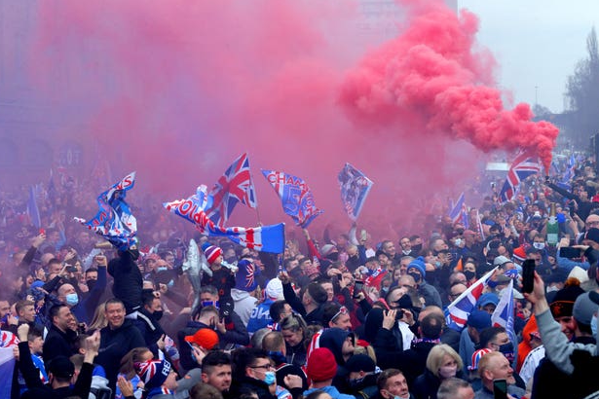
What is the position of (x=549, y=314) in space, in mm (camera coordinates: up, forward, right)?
(-451, 3019, 978)

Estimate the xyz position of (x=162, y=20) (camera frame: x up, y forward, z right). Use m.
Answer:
(5.66, 24.46, -4.35)

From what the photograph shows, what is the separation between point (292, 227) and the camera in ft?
60.5

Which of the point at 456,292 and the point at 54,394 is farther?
the point at 456,292

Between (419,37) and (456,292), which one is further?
(419,37)

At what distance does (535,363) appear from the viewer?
5032 mm

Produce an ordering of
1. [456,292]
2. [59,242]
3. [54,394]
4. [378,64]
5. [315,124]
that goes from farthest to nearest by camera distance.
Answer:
1. [315,124]
2. [378,64]
3. [59,242]
4. [456,292]
5. [54,394]

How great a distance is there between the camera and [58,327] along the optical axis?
6159 millimetres

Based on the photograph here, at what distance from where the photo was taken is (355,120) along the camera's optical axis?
67.6 feet

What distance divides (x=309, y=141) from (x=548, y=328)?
20.5 m

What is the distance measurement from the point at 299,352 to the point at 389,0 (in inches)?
1321

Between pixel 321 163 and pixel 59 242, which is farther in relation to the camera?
pixel 321 163

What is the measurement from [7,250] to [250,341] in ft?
35.8

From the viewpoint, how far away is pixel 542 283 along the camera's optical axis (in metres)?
3.08

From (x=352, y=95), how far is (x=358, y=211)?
7.07m

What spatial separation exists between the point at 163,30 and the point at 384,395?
21506 mm

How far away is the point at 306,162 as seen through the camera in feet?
76.8

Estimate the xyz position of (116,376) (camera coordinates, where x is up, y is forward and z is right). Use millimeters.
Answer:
(-1291, 5651, -1337)

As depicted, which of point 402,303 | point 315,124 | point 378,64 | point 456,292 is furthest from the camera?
point 315,124

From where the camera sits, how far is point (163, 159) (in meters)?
25.6

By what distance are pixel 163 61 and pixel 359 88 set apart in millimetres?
8044

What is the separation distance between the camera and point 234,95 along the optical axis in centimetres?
2418

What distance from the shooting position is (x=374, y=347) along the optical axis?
569 cm
